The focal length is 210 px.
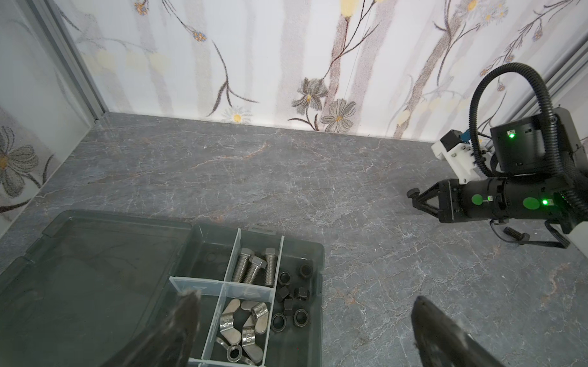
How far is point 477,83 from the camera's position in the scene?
1.925 ft

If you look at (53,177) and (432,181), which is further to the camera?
(432,181)

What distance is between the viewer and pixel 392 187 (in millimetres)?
505

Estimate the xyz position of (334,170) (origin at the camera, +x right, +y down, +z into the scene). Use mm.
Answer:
(100, -30, 509)

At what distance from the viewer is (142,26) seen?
1.428ft

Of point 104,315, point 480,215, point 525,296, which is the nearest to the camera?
point 104,315

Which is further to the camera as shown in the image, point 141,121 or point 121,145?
point 141,121

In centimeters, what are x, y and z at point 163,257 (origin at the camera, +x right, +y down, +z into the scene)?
(-19.4, 10.3, 33.0)

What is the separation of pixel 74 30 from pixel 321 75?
0.499 metres

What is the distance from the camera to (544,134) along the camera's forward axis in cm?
22.1

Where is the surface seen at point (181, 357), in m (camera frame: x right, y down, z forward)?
(-0.043, 0.063, 0.085)

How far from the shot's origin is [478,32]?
1.629 feet

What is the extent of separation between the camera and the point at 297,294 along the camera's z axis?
0.302 m

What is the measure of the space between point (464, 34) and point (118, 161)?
2.678ft

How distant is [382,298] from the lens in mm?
338

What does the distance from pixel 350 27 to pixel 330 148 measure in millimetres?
258

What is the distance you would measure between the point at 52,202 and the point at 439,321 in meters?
0.525

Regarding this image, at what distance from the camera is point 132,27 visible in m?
0.435

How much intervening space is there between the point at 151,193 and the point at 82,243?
0.108 metres

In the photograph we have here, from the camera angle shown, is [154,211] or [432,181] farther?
[432,181]

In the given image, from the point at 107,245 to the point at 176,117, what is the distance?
34.6cm

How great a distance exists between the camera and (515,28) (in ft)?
1.624

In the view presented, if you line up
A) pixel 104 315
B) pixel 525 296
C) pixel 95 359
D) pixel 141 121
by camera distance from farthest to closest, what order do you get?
pixel 141 121 > pixel 525 296 > pixel 104 315 > pixel 95 359
